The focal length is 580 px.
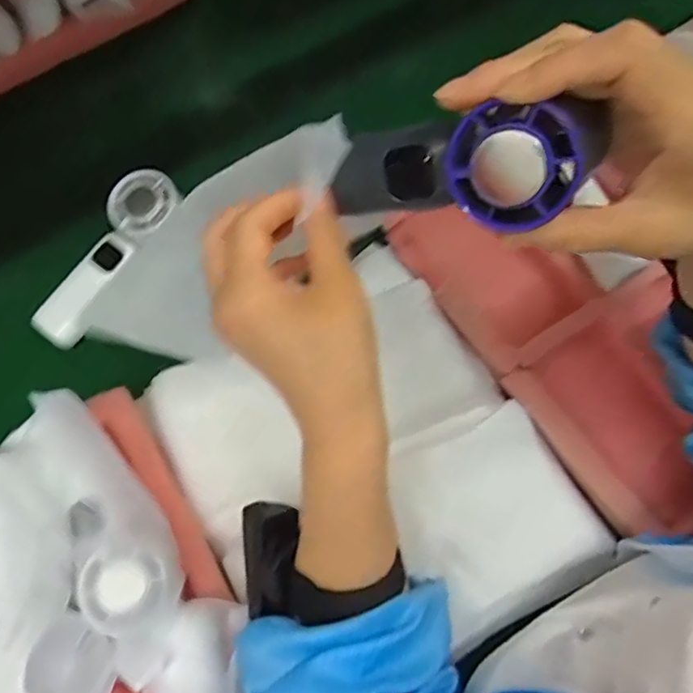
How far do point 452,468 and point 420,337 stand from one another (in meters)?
0.12

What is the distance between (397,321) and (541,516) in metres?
0.19

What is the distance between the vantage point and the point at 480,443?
1.428ft

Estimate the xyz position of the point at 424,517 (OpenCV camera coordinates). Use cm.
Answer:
(5.2, 11.8, 40.3)

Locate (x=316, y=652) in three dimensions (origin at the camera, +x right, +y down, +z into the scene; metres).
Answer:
(-0.015, 0.150, 0.284)

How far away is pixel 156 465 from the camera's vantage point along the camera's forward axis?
0.41 meters

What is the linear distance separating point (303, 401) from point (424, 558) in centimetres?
17.9

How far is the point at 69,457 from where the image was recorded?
0.36 metres

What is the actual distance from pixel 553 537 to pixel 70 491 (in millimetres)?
333

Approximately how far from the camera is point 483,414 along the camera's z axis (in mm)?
432

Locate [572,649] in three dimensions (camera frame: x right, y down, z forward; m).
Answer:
(0.110, 0.150, 0.294)

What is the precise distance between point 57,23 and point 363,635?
0.57 meters

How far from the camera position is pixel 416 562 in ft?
1.31

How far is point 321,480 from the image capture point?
29.4 centimetres

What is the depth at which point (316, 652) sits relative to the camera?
28.4cm

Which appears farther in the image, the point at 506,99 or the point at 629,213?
the point at 629,213

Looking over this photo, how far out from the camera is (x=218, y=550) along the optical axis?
1.300 ft

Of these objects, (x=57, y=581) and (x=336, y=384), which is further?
(x=57, y=581)

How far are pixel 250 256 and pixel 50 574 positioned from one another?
235 mm

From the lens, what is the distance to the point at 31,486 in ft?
1.13

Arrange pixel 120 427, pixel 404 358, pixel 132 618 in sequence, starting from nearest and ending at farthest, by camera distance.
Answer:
pixel 132 618
pixel 120 427
pixel 404 358

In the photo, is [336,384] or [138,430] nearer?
[336,384]

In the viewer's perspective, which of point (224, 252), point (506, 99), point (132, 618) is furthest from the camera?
point (132, 618)
